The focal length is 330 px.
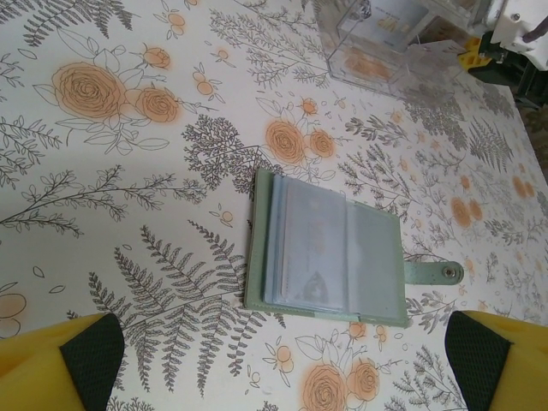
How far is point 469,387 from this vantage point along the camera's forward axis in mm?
84

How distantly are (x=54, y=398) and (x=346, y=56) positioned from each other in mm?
394

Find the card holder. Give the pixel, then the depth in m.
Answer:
(330, 258), 0.258 m

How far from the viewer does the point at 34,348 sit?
72mm

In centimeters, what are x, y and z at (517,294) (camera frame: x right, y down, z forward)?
(31.0, 11.5, 42.5)

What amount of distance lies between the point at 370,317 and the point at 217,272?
13.2 centimetres

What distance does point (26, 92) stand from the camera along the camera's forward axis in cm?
18.6

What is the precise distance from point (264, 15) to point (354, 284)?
0.26 metres

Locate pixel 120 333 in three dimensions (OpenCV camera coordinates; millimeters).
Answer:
(-45, 36, 95)

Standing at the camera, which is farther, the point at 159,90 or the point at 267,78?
the point at 267,78

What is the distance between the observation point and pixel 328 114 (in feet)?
1.07

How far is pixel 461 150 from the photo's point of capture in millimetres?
465

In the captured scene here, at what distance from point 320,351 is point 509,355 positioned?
0.18 meters

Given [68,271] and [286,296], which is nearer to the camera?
[68,271]

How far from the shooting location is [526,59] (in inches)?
11.86

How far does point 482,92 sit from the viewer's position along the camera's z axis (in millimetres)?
586

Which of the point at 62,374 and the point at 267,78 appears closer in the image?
the point at 62,374

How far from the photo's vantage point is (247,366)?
0.21 meters
